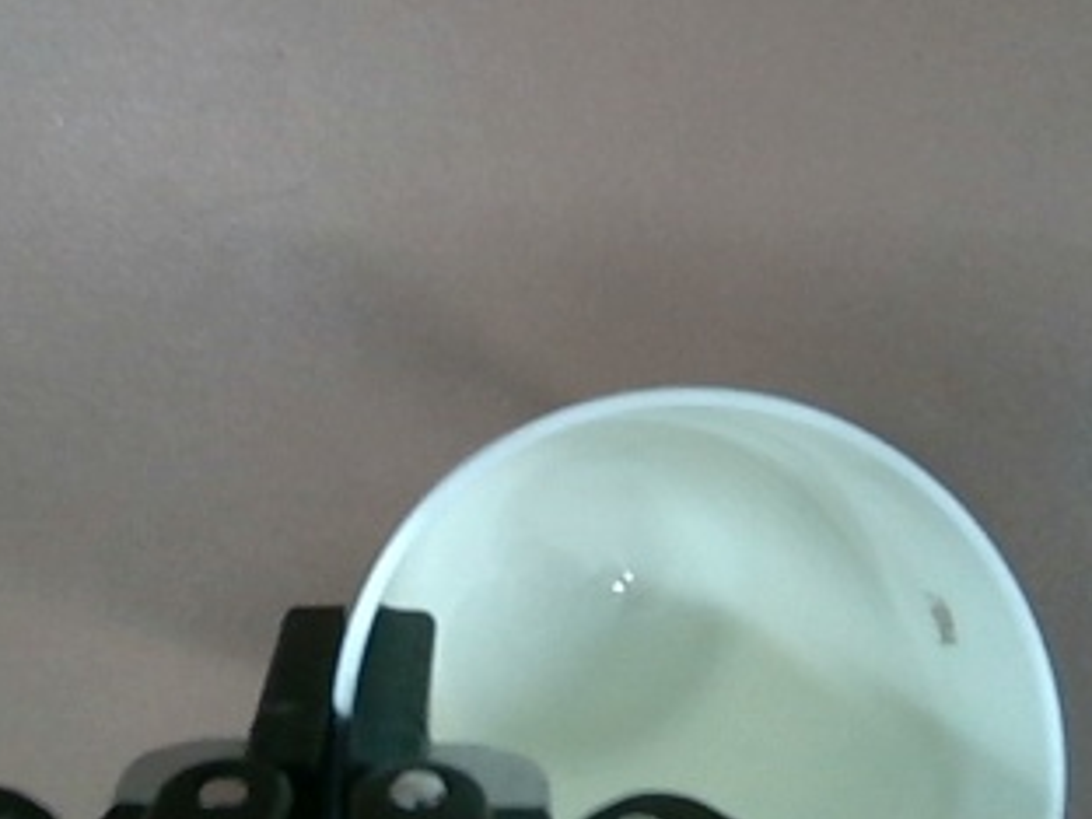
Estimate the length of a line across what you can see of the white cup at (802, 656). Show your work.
True size: about 7.5 cm
Endpoints: (401, 525), (1063, 742)
Size in pixels = sqrt((1063 - 401)^2 + (742 - 525)^2) = 697 px
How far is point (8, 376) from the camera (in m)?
0.248
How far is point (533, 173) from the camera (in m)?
0.241
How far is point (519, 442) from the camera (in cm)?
15.8
